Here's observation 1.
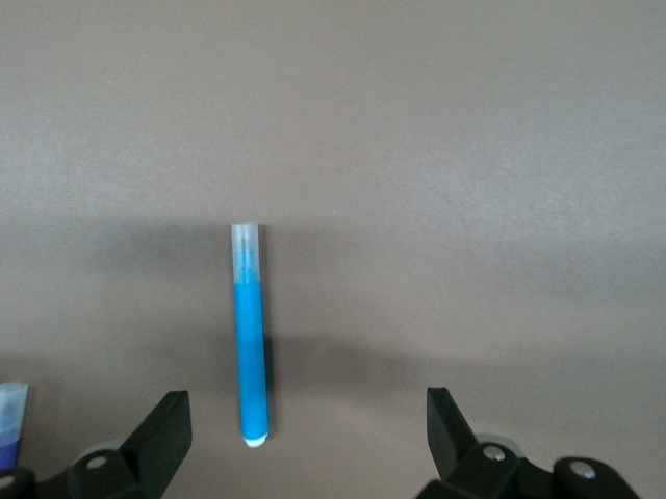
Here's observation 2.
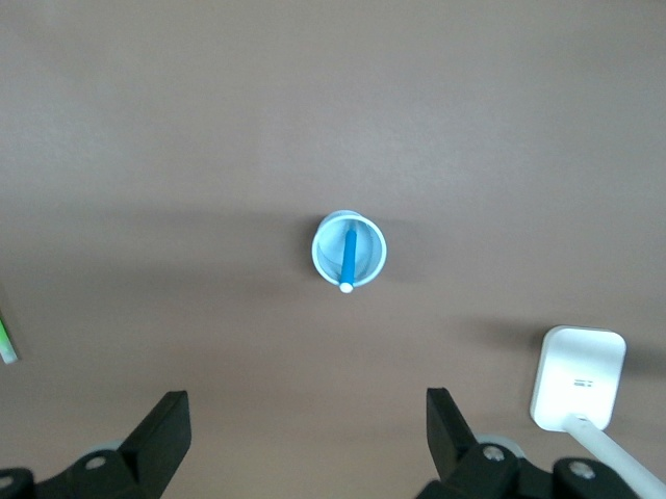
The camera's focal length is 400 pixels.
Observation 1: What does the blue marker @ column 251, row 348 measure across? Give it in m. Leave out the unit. 0.016
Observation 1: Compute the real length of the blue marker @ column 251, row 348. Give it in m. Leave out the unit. 0.130
